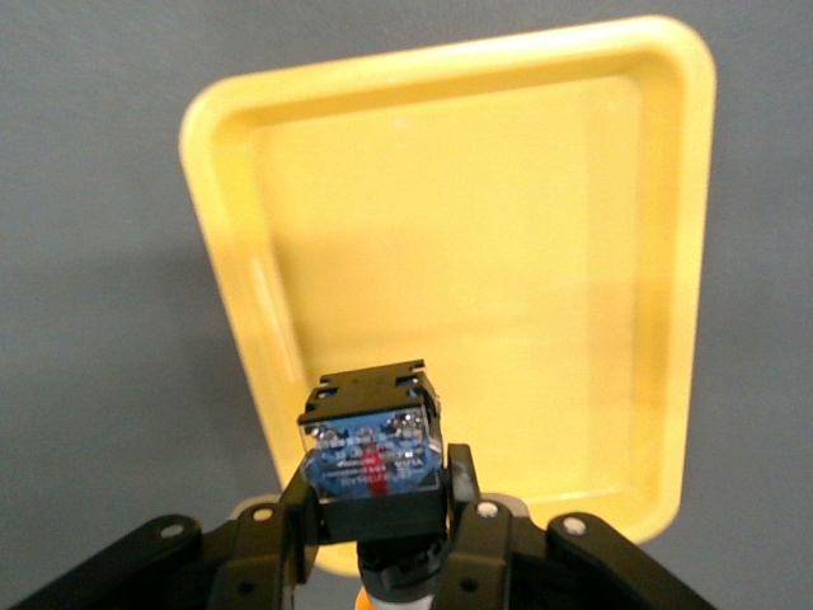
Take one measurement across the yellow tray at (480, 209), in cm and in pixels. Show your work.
Actual size: about 27.5 cm
Edges: (206, 242), (698, 282)
Size in pixels = sqrt((698 - 206)^2 + (282 - 242)^2) = 494 px
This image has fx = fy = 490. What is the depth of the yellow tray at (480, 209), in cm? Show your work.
Distance = focal length * actual size / size in pixels = 490 * 27.5 / 494 = 27.3 cm
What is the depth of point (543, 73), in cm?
24.9
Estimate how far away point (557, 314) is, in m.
0.311
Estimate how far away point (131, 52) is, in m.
0.255
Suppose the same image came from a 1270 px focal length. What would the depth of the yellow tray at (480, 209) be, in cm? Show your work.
Distance = focal length * actual size / size in pixels = 1270 * 27.5 / 494 = 70.7 cm
